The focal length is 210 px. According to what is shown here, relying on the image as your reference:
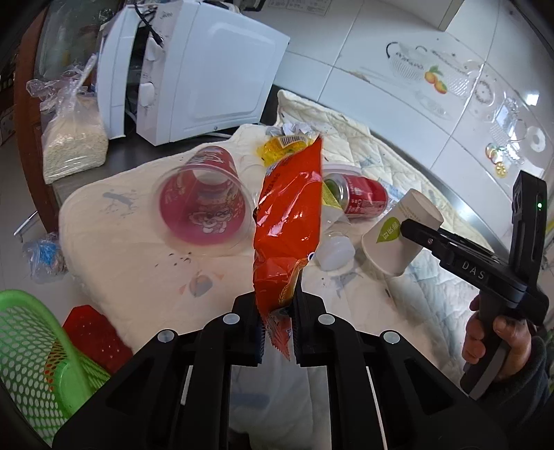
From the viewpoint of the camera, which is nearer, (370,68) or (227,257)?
(227,257)

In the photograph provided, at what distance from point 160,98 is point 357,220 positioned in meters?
0.356

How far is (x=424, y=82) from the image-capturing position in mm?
315

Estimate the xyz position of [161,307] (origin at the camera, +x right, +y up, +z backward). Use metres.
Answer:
(-0.092, -0.065, -0.142)

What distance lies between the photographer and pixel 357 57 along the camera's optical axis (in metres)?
0.362

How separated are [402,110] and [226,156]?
0.426 m

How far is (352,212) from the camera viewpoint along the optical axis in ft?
0.917

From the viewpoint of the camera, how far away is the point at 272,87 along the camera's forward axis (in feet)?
1.546

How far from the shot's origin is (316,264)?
23.2cm

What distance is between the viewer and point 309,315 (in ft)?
0.272

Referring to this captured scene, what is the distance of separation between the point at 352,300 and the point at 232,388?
150mm

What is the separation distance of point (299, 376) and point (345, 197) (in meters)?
0.214

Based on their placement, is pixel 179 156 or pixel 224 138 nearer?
pixel 179 156

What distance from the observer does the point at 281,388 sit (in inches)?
4.96

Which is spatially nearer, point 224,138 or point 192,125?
point 192,125

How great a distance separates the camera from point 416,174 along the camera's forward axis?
1.317 ft

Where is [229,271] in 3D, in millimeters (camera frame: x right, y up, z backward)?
(-43, -43, -189)

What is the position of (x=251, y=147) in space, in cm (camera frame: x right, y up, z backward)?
(-4.8, 14.4, -38.0)

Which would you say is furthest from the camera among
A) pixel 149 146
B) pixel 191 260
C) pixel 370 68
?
pixel 370 68

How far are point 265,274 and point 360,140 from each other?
0.429m

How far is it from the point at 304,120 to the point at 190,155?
283 millimetres

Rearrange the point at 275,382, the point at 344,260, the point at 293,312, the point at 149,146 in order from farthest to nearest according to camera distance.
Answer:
the point at 149,146 → the point at 344,260 → the point at 275,382 → the point at 293,312

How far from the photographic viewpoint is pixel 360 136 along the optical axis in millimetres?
403
